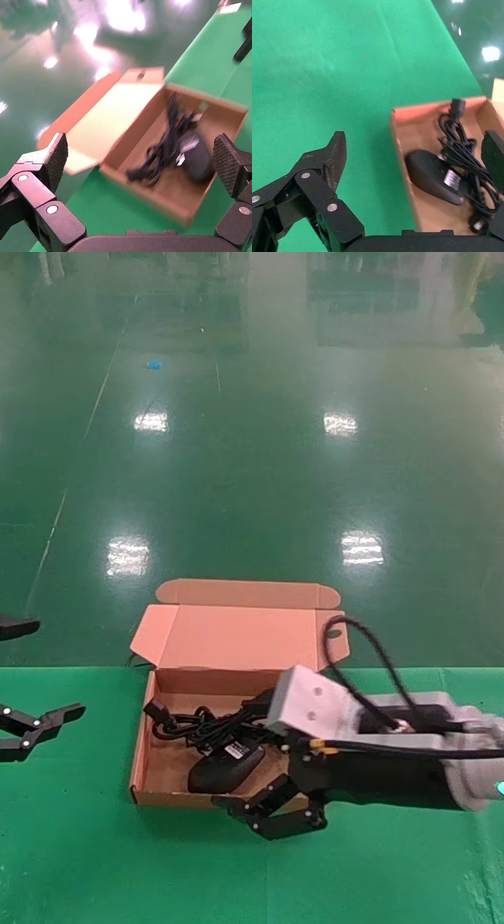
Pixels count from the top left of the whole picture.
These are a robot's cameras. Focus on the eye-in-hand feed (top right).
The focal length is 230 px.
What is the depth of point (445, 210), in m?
0.329
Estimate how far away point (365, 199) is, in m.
0.325
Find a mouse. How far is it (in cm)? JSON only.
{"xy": [431, 176], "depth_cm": 32.0}
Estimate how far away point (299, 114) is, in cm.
37.8
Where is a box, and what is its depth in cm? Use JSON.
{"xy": [399, 142], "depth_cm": 37.1}
